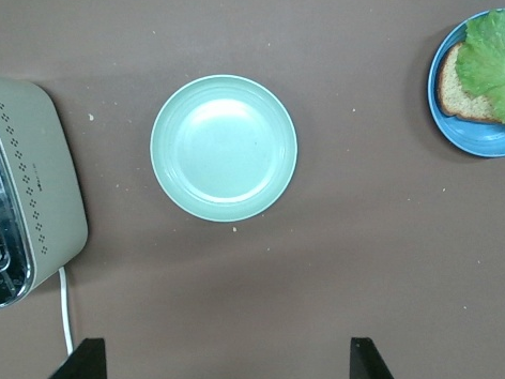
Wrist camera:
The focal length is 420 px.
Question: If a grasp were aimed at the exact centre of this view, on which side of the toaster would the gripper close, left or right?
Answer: right

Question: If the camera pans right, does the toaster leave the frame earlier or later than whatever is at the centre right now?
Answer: earlier

